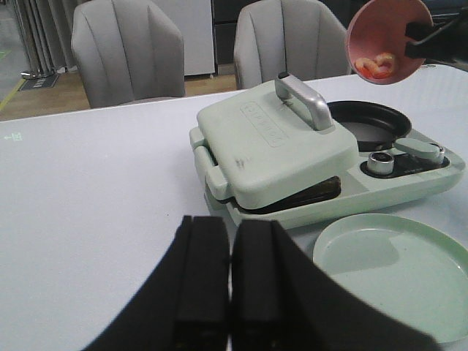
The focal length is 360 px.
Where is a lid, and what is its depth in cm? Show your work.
Pixel: (273, 146)
Opposite edges: (203, 170), (330, 116)
Size in pixels = √((330 - 203)² + (170 - 116)²) = 138 px
Real size ≈ 18.0 cm
Distance = focal length × real size / size in pixels = 360 × 18.0 / 138 = 47.0 cm
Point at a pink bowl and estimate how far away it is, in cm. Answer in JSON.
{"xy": [377, 27], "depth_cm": 52.5}
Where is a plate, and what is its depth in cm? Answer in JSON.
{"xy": [400, 265], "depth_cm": 42.6}
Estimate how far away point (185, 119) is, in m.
0.82
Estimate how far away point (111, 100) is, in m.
1.68
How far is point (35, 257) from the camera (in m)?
0.47
